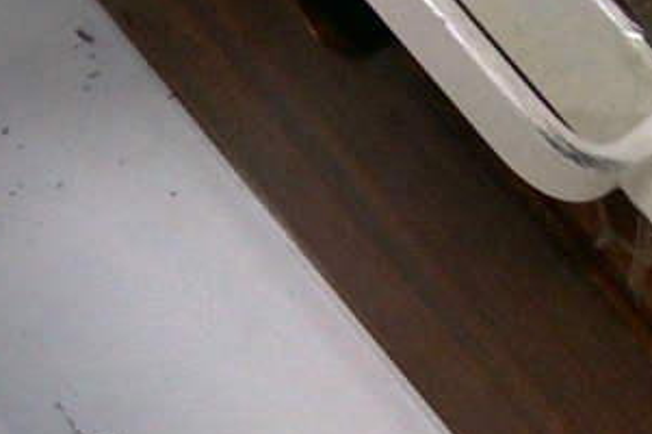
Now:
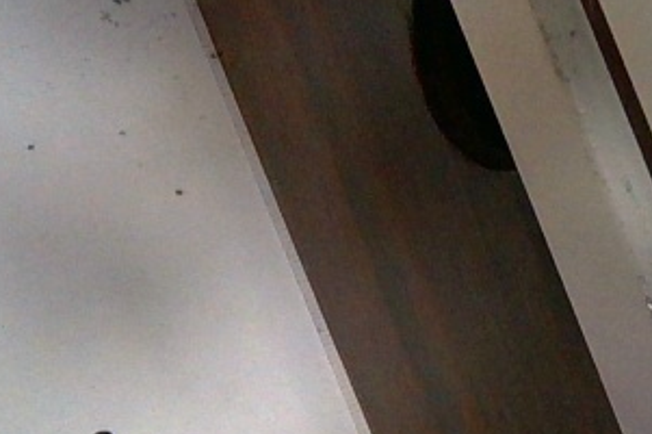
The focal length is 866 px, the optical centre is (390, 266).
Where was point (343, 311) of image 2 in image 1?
[317, 237]
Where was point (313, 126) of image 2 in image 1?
[255, 103]
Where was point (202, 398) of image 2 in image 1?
[233, 330]
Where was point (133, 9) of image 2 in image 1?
[104, 79]
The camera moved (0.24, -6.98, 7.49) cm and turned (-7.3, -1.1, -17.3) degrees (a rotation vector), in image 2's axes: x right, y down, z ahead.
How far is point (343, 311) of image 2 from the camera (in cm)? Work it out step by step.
In image 1: (317, 237)
Lens distortion: small
With the camera's turn undone = (317, 237) rotated by (7.3, 1.1, 17.3) degrees = (361, 109)
Disparity in y = 109 - 311 = -202 px
Pixels from centre = 109 - 266 = -157 px
Depth = (focal length · move down - pixels from centre · move ahead) / disparity = (866 · (-6.98) - (-157) · 7.49) / (-202) = (-6044.68 - (-1175.93)) / (-202) = -4868.75 / (-202) = 24.1 cm
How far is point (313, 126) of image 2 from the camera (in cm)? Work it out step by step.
In image 1: (255, 103)
Lens distortion: small
With the camera's turn undone = (255, 103) rotated by (7.3, 1.1, 17.3) degrees = (340, -44)
Disparity in y = -44 - 126 = -170 px
Pixels from centre = -44 - 266 = -310 px
Depth = (focal length · move down - pixels from centre · move ahead) / disparity = (866 · (-6.98) - (-310) · 7.49) / (-170) = (-6044.68 - (-2321.9)) / (-170) = -3722.78 / (-170) = 21.9 cm
